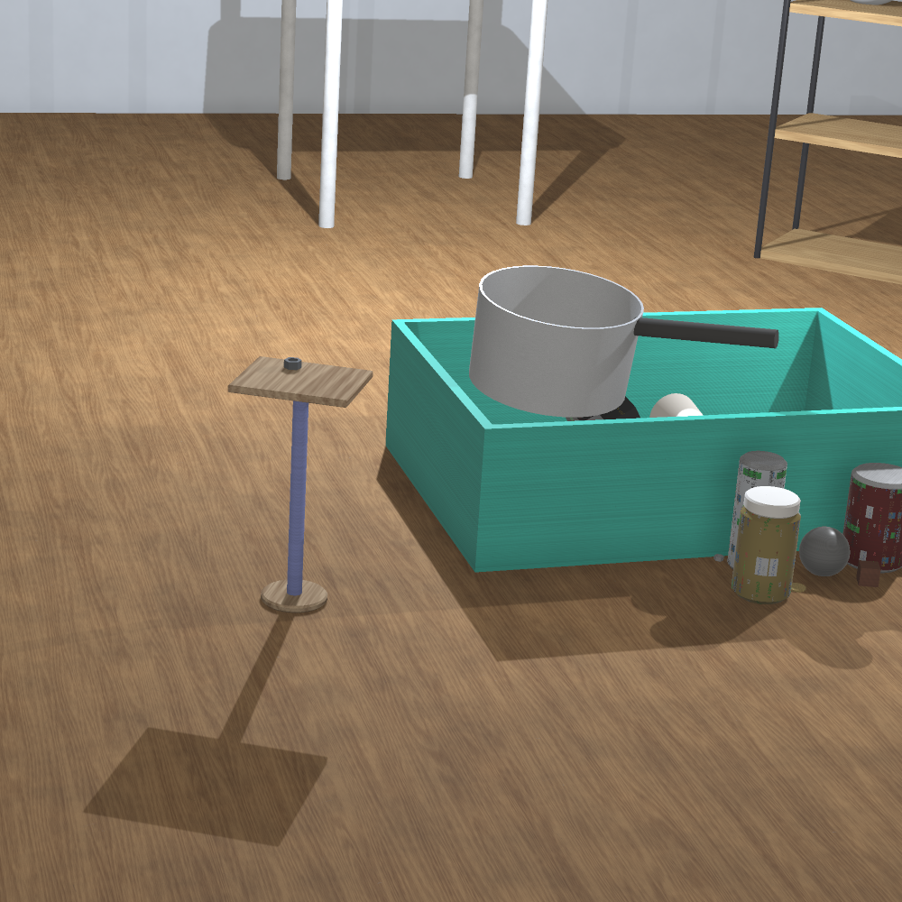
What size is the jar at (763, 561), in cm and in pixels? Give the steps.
Actual size: about 12.8 cm
Edges: (758, 603), (774, 487)
Apparent size = sqrt((774 - 758)^2 + (603 - 487)^2) = 117 px
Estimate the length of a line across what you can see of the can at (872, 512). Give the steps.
Actual size: about 11.2 cm
Edges: (872, 463), (872, 560)
Apparent size = 560 - 463 = 97 px
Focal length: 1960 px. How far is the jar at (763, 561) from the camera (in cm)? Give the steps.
Depth = focal length * actual size / apparent size = 1960 * 12.8 / 117 = 214.4 cm
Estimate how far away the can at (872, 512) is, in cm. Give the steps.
Depth = focal length * actual size / apparent size = 1960 * 11.2 / 97 = 226.3 cm
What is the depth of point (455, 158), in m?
4.184
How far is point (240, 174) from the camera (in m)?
3.922
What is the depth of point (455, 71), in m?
4.607
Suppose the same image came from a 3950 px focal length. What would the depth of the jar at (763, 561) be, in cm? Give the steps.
Depth = focal length * actual size / apparent size = 3950 * 12.8 / 117 = 432.1 cm
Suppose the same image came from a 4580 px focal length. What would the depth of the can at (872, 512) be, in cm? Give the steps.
Depth = focal length * actual size / apparent size = 4580 * 11.2 / 97 = 528.8 cm
